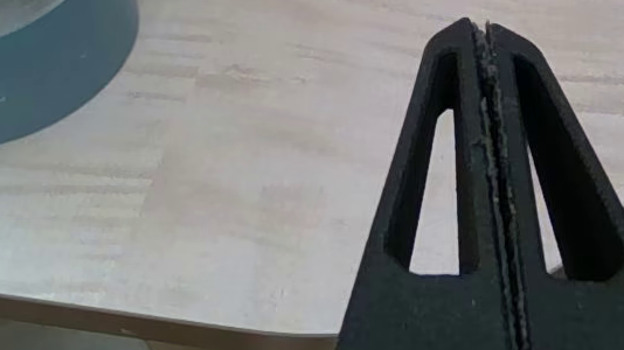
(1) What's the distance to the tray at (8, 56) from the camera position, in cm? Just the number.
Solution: 27.1
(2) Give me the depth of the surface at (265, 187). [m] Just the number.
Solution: 0.281
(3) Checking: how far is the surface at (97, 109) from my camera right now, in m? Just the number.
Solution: 0.309
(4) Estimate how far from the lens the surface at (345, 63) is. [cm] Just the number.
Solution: 31.3
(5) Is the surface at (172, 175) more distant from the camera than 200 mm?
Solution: Yes.
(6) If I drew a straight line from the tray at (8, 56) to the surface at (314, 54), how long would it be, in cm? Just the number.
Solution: 11.6
